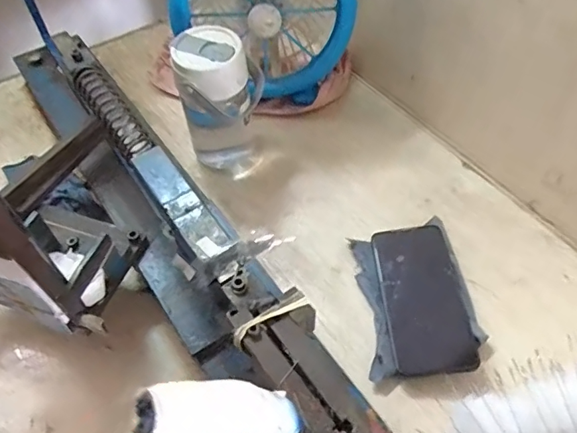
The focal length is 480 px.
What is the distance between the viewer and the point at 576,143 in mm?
493

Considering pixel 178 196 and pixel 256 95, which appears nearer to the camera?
pixel 178 196

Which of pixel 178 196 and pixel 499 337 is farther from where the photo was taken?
pixel 499 337

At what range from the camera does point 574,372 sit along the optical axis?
1.279 feet

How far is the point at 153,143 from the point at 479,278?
1.186ft

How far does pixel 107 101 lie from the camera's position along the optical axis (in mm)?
458

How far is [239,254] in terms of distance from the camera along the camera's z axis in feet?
1.161

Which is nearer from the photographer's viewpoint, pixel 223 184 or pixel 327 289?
pixel 327 289

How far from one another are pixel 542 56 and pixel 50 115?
0.606 meters

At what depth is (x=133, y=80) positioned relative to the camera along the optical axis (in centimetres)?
73.1

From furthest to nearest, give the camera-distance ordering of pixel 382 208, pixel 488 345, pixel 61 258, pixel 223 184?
pixel 223 184
pixel 382 208
pixel 488 345
pixel 61 258

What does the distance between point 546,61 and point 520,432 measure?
34.3cm

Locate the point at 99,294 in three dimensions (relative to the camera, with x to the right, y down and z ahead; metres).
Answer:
(-0.170, 0.070, 0.432)

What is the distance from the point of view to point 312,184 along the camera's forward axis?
0.601 meters

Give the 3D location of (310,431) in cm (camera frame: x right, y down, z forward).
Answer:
(1.3, 12.2, 27.3)

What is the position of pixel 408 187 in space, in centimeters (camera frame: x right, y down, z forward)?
(14.6, -3.5, 58.6)

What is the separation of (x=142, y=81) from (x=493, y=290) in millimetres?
572

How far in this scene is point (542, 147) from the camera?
52.9cm

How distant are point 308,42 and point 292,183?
0.226m

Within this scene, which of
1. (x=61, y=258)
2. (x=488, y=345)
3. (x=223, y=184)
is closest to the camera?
(x=61, y=258)

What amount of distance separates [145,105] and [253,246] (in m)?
0.425

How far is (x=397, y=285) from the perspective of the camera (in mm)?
499

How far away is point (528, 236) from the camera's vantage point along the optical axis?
0.555 m
